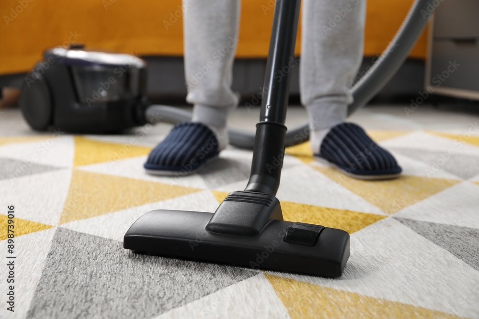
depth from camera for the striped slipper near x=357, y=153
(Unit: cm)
~115.3cm
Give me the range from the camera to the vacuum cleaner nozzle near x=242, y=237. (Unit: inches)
~31.7in
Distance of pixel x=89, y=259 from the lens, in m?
~0.825m
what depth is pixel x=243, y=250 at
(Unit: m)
~0.801m
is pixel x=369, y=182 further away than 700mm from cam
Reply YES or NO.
YES
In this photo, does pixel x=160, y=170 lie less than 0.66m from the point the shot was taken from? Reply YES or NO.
NO
